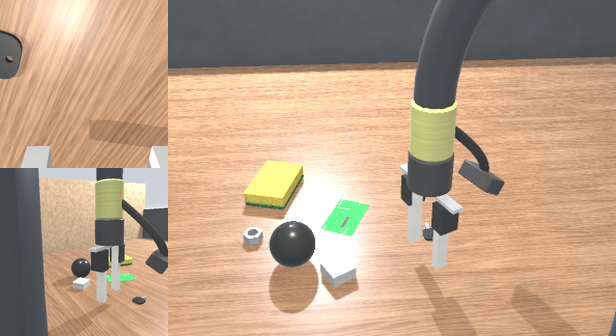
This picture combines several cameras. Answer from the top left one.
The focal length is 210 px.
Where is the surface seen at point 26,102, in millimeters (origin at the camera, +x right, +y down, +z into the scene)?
(-35, 11, 129)

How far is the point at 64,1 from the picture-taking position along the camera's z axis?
0.328ft

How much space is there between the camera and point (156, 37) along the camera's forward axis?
0.111m

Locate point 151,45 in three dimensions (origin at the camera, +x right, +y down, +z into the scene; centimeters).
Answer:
(3.6, -2.1, 11.3)

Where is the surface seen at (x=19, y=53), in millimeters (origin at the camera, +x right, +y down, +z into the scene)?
(-33, -16, 109)

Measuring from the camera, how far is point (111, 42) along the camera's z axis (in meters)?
0.111

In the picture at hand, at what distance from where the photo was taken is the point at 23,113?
133 mm

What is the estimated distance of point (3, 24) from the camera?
0.342ft

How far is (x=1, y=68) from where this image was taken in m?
0.113

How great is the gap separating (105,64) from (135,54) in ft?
0.058

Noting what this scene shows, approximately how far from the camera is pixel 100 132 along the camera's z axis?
0.144 m

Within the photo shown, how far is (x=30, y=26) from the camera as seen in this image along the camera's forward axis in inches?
4.15

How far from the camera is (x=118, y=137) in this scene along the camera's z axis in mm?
147
